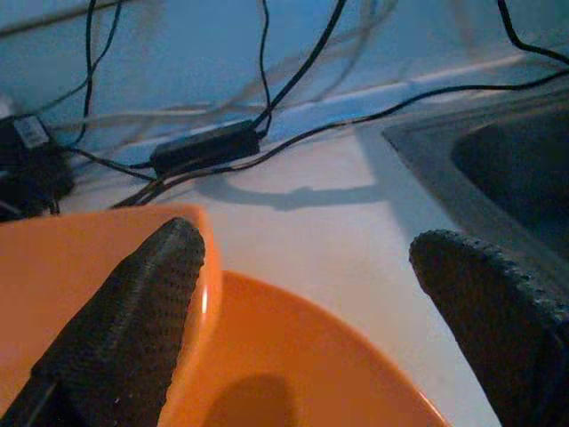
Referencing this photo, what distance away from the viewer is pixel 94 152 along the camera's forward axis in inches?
19.26

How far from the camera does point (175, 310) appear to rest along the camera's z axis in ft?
0.269

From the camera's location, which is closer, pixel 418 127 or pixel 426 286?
pixel 426 286

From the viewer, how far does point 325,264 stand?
0.759ft

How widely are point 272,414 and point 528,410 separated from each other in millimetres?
105

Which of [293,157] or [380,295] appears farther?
[293,157]

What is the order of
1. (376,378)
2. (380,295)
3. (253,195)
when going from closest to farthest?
(376,378), (380,295), (253,195)

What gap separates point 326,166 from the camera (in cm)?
36.8

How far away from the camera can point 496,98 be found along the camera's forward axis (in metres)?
0.424

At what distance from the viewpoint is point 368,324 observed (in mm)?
179

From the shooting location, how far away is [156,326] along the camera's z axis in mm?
72

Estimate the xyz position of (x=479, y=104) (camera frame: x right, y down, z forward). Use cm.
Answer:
(22.6, -13.1, 41.9)

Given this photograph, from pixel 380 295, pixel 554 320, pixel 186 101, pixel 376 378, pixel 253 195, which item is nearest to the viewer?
pixel 554 320

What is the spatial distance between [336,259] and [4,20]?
482 millimetres

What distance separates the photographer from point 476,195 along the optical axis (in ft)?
0.853

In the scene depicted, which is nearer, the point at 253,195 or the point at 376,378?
the point at 376,378

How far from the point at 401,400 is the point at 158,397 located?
0.097 metres

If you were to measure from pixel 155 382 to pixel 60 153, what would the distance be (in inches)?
19.69

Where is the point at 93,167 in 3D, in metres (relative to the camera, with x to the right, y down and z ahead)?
(-0.263, -0.066, 0.486)

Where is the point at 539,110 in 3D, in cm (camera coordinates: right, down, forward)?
(26.9, -11.3, 37.9)

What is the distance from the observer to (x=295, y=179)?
0.359 meters

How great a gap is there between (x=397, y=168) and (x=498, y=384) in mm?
275

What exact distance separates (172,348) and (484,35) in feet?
1.641
